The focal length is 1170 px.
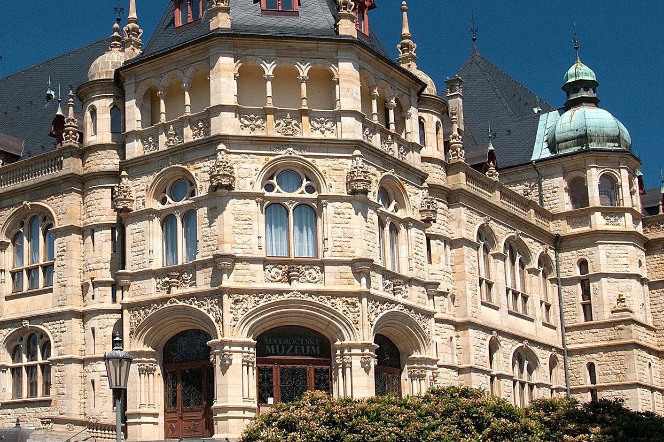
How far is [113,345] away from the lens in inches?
1411

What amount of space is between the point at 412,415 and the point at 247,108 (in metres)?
17.2

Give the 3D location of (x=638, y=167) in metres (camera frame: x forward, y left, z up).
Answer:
(50.92, -13.15, 2.35)

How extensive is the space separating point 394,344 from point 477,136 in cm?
1907

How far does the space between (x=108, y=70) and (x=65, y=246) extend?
6.12m

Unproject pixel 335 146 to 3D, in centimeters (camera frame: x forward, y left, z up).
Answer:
(3575, -11, 230)

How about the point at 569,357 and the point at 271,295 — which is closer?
the point at 271,295

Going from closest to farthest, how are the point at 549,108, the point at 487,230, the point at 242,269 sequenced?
1. the point at 242,269
2. the point at 487,230
3. the point at 549,108

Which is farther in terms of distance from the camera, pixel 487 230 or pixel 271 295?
pixel 487 230

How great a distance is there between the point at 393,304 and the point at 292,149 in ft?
18.8

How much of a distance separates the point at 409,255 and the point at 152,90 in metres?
9.96

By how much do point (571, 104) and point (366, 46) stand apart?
17618 mm

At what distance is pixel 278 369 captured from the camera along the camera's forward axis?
34895 millimetres

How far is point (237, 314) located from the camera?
111ft

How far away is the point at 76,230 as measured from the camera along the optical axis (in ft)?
126

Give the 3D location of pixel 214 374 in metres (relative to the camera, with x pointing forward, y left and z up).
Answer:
(35.11, 3.51, -4.54)

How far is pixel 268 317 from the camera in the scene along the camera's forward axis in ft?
113

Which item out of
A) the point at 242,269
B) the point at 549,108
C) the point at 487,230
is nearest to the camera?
the point at 242,269

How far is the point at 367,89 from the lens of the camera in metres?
37.7

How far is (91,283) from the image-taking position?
37567mm

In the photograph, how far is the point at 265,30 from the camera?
36195 mm

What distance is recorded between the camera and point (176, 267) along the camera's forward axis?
35.3 meters
